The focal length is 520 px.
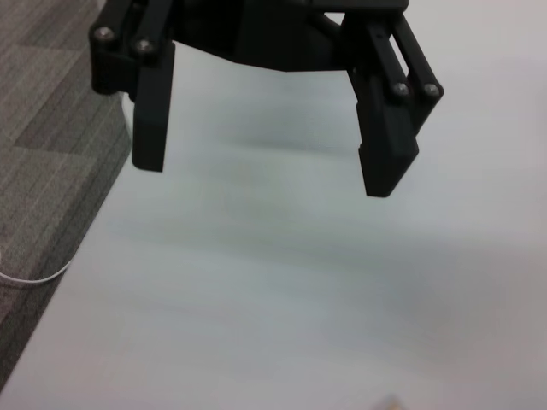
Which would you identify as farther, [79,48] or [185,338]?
[79,48]

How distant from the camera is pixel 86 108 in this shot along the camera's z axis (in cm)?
154.7

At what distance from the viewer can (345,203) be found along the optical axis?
0.288 meters

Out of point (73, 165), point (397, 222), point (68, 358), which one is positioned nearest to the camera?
point (68, 358)

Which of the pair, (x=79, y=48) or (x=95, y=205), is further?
(x=79, y=48)

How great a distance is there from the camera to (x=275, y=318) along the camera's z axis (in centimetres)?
23.8

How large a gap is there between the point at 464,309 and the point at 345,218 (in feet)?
0.246

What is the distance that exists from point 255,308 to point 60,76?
5.350 feet

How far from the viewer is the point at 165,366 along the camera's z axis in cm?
22.0

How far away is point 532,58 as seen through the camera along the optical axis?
397mm

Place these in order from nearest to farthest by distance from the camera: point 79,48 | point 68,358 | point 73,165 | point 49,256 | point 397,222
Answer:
point 68,358 < point 397,222 < point 49,256 < point 73,165 < point 79,48

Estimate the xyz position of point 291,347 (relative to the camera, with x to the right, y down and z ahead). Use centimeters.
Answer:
(0.6, 6.2, 22.8)

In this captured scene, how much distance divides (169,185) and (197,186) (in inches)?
0.60

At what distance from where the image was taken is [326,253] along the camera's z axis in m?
0.264

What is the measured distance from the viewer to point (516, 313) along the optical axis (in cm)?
24.5

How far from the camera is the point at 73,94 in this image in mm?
1590

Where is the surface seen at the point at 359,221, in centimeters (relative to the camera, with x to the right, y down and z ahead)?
(4.3, 0.8, 27.9)

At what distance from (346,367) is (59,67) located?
5.639 feet

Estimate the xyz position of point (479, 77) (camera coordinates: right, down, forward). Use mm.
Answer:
(144, -93, 377)

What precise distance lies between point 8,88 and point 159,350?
1639 mm

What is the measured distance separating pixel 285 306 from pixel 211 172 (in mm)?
98

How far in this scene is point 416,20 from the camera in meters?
0.428

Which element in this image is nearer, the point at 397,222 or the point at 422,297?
the point at 422,297
